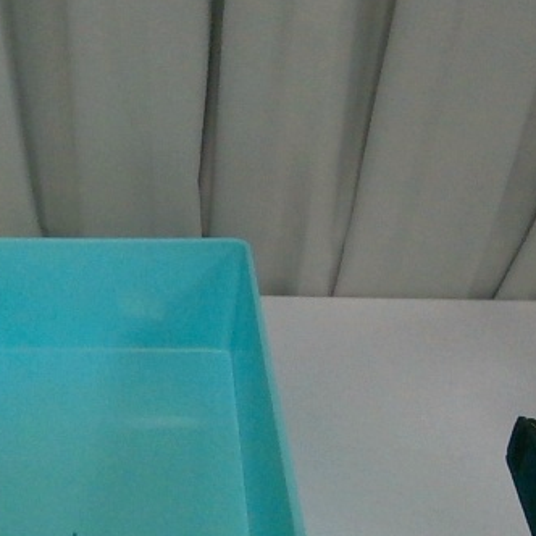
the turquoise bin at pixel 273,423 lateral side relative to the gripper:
right
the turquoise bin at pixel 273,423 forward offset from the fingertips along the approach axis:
0.163 m
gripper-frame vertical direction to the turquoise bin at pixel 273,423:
down
